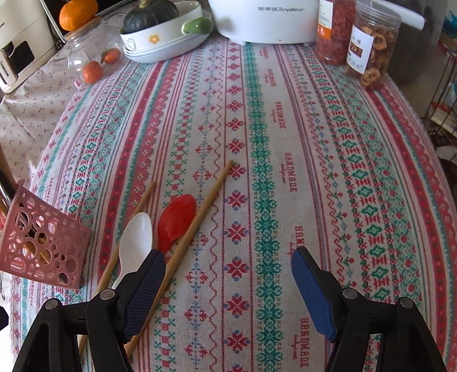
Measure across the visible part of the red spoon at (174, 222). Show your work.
True size: about 2.5 cm
Opposite edges: (161, 214), (186, 230)
Size in pixels = sqrt((186 - 161)^2 + (230 - 214)^2) = 30 px
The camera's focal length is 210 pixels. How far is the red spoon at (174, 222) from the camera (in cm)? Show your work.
Depth = focal length * true size / size in pixels = 210 * 2.5 / 30 = 17.5 cm
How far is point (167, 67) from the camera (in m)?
0.292
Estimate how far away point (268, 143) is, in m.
0.200
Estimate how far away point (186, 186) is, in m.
0.191
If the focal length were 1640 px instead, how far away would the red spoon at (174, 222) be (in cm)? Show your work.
Depth = focal length * true size / size in pixels = 1640 * 2.5 / 30 = 136.7 cm
